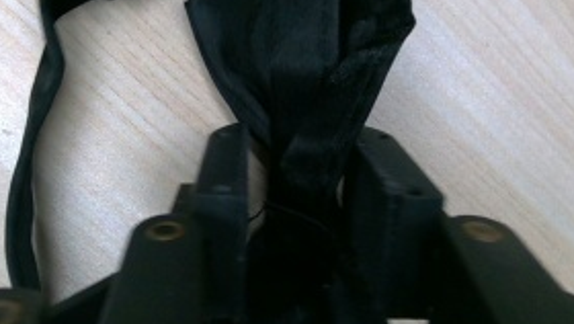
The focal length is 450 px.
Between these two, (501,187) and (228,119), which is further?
(501,187)

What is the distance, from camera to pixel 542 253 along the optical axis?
132mm

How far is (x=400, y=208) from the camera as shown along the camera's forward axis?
0.243 feet

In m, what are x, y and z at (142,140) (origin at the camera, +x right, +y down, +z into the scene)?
(-0.036, -0.005, 0.109)

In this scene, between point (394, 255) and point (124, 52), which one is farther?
point (124, 52)

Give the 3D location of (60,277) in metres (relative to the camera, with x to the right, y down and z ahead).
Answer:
(-0.056, 0.029, 0.108)

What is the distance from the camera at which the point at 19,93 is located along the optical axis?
102 millimetres

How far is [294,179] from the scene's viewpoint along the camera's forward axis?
0.092m

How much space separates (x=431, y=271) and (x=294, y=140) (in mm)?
35

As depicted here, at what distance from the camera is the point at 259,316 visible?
0.093 meters

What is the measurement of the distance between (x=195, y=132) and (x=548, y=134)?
0.098 meters

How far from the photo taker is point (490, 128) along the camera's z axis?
124mm

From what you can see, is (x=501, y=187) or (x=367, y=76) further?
(x=501, y=187)

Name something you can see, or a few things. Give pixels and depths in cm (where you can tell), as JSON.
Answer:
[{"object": "thin black strap", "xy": [25, 165], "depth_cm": 10.2}, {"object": "black bow tie", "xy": [296, 42]}]

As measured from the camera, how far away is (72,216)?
0.108 m

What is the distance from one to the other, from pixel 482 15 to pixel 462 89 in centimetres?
2.1

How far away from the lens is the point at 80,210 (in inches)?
4.26
